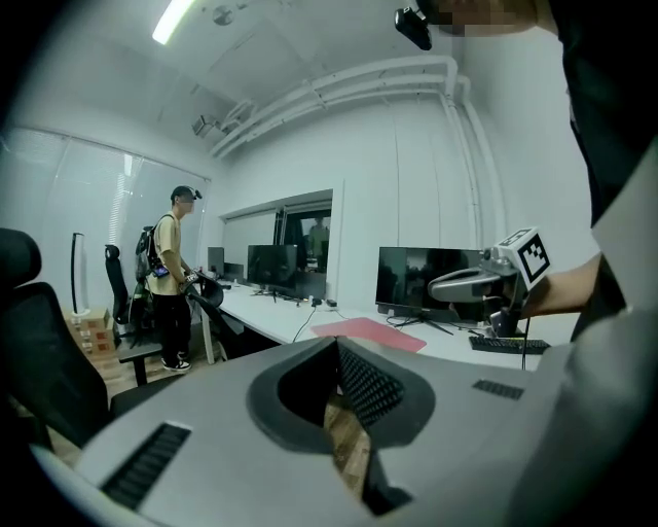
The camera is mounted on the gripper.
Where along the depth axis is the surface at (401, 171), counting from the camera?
About 114.1 cm.
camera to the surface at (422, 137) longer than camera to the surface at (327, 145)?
No.
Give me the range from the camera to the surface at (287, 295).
About 141.8 cm.
